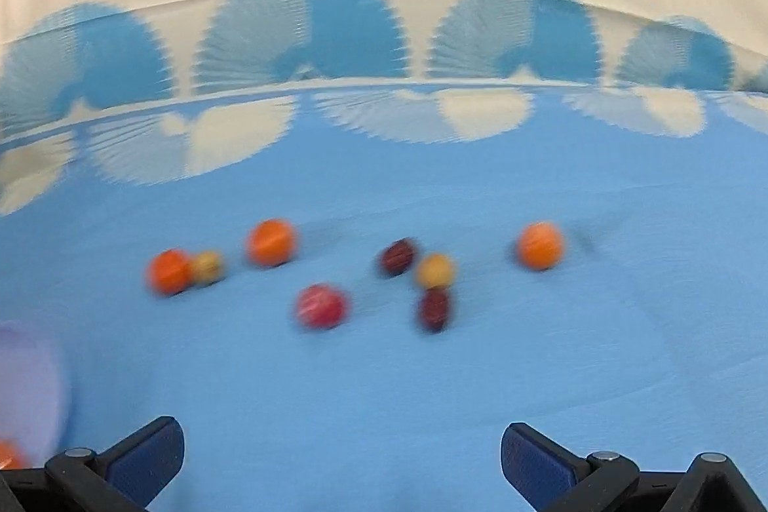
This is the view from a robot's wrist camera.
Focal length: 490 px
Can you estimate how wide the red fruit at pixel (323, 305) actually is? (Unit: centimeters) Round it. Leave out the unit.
4

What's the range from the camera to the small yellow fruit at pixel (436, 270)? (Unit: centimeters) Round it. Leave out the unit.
34

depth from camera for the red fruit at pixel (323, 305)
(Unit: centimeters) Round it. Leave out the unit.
33

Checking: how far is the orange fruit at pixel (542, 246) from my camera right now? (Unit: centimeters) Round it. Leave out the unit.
35

